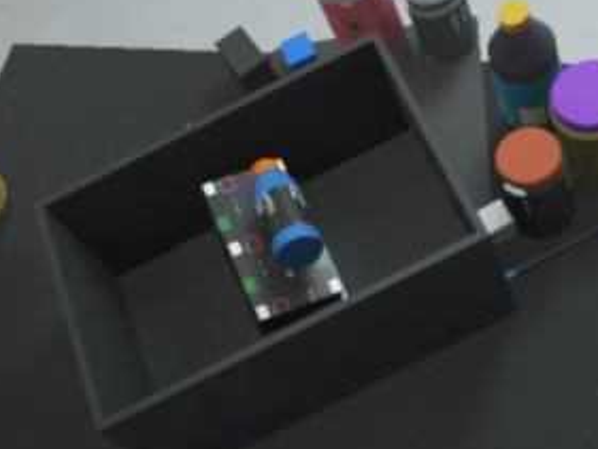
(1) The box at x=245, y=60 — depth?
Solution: around 1272 millimeters
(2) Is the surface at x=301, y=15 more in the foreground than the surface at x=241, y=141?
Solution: nope
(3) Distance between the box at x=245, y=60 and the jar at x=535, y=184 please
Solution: around 399 millimeters
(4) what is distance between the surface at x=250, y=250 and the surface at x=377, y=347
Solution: around 154 millimeters
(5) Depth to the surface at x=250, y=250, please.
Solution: around 1082 millimeters
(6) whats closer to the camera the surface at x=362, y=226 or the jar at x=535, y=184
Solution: the jar at x=535, y=184
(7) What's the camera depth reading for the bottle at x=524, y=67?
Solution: around 1071 millimeters
